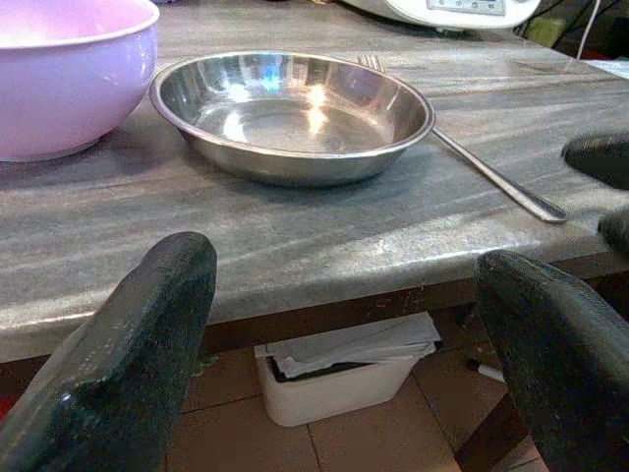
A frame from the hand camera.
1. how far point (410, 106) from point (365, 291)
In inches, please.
5.6 in.
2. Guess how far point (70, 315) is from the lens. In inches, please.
5.5 in.
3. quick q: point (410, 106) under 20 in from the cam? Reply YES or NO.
YES.
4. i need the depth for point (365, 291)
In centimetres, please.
17.6 cm.
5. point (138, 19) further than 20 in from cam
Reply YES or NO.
NO.
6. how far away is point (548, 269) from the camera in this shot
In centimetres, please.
8.1 cm.
